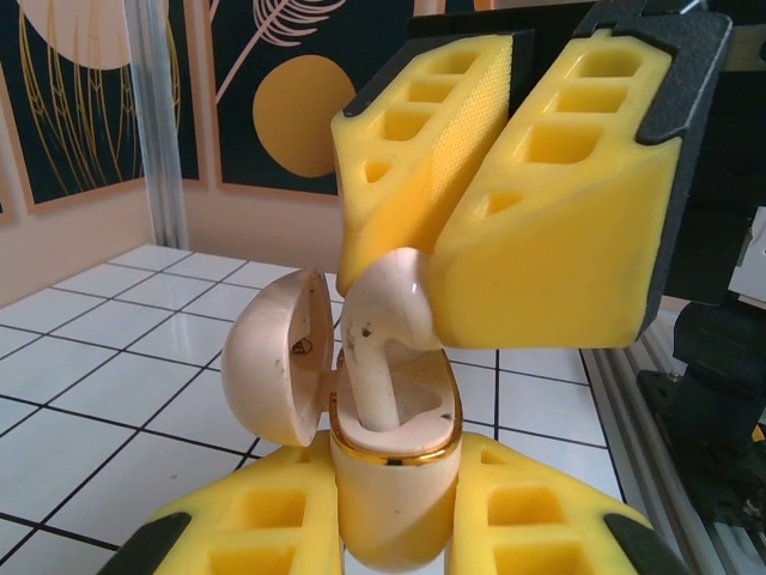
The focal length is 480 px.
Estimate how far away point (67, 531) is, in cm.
31.3
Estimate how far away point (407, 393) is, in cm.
7.8
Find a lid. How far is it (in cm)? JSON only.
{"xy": [278, 350], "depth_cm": 6.8}
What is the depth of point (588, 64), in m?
0.085
